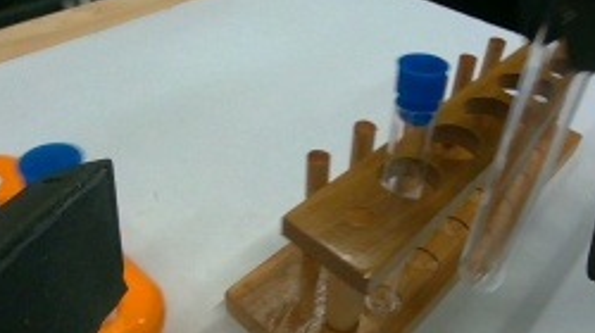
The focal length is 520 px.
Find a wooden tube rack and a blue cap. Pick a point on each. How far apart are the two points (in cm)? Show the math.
Wooden tube rack: pixel (336, 298), depth ~ 18.5 cm
Blue cap: pixel (420, 86), depth ~ 16.0 cm
Difference in the image plane ~ 7.6 cm
Depth difference = 18.5 - 16.0 = 2.5 cm
Straight-line distance = sqrt(difference in the image plane**2 + depth difference**2) = sqrt(7.6**2 + 2.5**2) = 8.0 cm
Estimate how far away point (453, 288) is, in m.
0.253
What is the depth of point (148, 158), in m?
0.314
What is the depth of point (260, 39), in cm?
43.8
